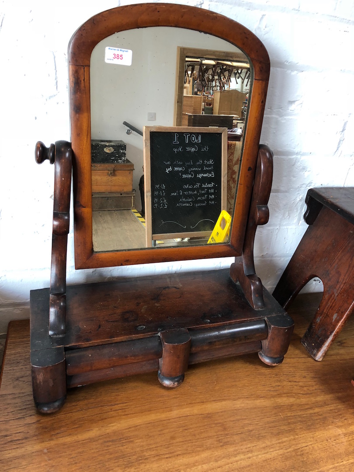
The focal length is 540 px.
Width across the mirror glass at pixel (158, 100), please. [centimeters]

roughly 28.9 cm

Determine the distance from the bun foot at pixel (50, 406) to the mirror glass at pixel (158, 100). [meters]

roughly 0.563 m

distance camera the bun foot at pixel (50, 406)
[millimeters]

roughly 929 mm

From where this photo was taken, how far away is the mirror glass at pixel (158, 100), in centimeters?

roughly 95.5 cm

